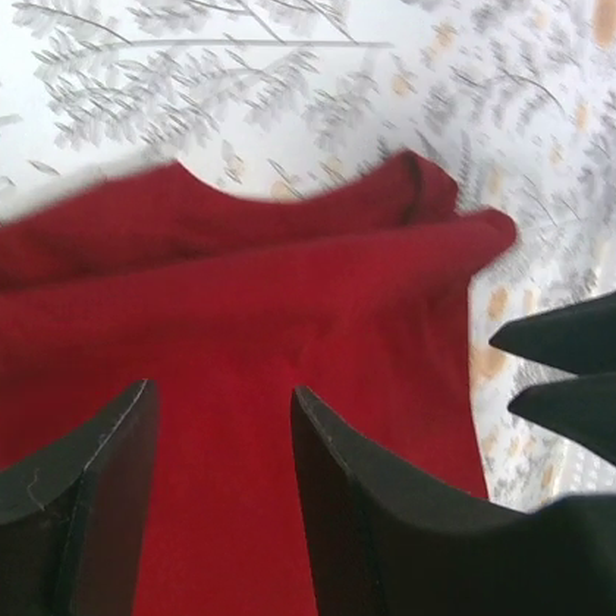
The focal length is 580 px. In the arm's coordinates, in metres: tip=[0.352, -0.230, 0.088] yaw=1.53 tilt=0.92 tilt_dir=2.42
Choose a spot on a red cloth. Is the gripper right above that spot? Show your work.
Red cloth: pixel (156, 276)
Where the gripper would land: (128, 359)
Gap right in the picture ≈ 0.008 m
Gap up in the picture ≈ 0.026 m
Picture right, in the arm's axes = (cos(yaw), sin(yaw)) = (cos(1.53), sin(1.53)) = (0.041, 0.999)
Picture up, in the arm's axes = (-sin(yaw), cos(yaw)) = (-0.999, 0.041)
Move = gap right * picture right + gap up * picture up = 0.008 * (0.041, 0.999) + 0.026 * (-0.999, 0.041) = (-0.026, 0.009) m
Goal = tip + move = (0.352, -0.230) + (-0.026, 0.009) = (0.326, -0.221) m
Length of the move = sqrt((-0.026)^2 + 0.009^2) = 0.028 m
Lined up (within 0.02 m)? 0.028 >= 0.02, so no
